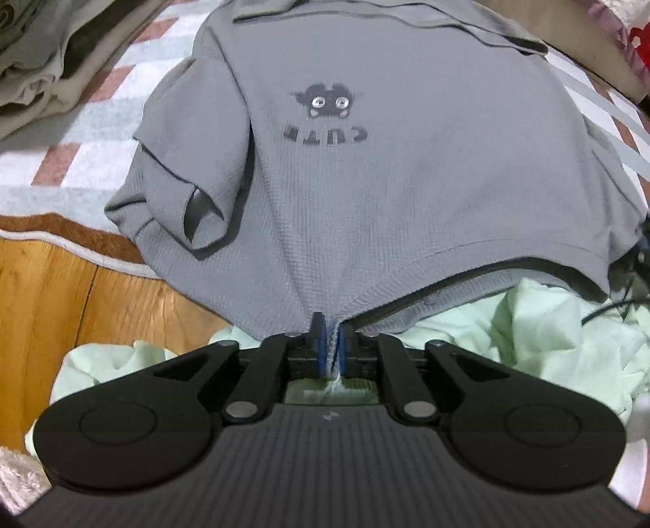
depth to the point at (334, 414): 6.4 cm
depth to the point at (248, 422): 6.0 cm
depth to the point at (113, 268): 19.5 cm
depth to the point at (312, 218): 18.8 cm
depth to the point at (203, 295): 17.5 cm
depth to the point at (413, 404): 6.6 cm
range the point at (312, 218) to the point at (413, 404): 13.9 cm
